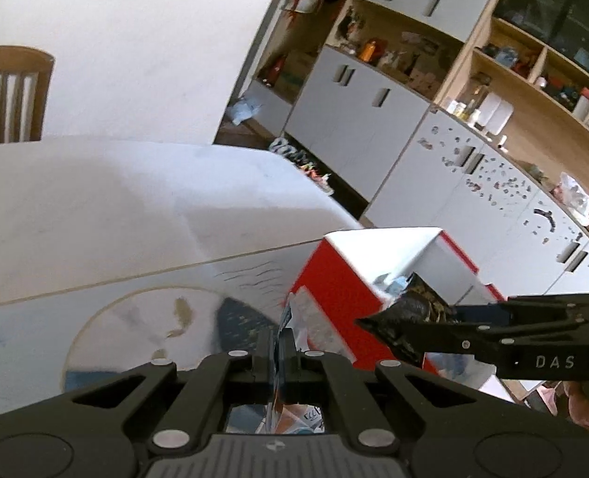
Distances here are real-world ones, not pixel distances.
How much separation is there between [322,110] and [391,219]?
0.960 metres

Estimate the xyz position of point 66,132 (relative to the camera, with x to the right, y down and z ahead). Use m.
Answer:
(-0.750, -0.366, 0.950)

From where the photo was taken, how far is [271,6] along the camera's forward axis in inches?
100.10

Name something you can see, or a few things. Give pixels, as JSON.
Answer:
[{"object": "thin blue-and-white printed plastic packet", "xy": [288, 314]}]

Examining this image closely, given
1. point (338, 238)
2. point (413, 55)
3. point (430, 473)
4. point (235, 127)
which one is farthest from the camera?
point (235, 127)

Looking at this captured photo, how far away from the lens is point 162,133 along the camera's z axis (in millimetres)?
1226

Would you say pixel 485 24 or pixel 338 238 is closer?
pixel 338 238

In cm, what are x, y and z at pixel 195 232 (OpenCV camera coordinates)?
(-12.1, -0.8, 41.9)

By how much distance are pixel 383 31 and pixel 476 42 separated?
0.863 m

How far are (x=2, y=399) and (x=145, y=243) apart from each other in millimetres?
232

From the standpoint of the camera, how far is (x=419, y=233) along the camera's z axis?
463 millimetres

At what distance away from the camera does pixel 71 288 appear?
0.906ft

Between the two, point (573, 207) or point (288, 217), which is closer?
point (288, 217)

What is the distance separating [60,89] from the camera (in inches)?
33.29

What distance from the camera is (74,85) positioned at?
868 mm

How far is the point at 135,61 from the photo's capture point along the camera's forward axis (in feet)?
3.151

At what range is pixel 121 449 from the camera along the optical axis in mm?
50

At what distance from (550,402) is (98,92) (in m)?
2.779
